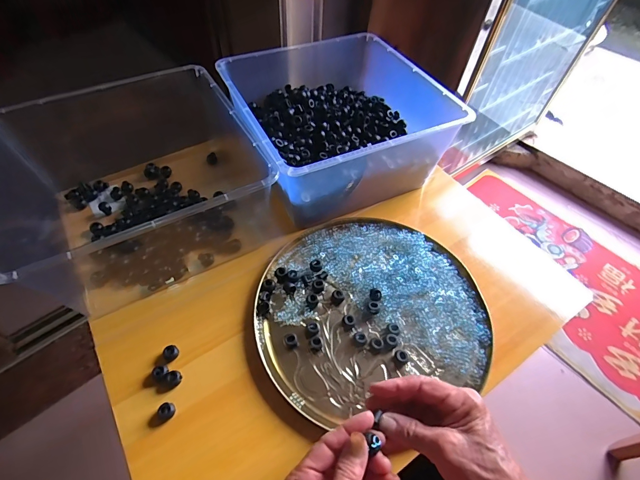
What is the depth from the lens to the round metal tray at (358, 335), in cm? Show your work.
Edge pixels: (253, 326), (492, 328)
Physical size across the view ≈ 31.9 cm
Apparent size = sqrt((492 - 253)^2 + (328 - 326)^2) = 239 px
Focal length ≈ 340 px
Distance = focal length * physical size / apparent size = 340 * 31.9 / 239 = 45.4 cm
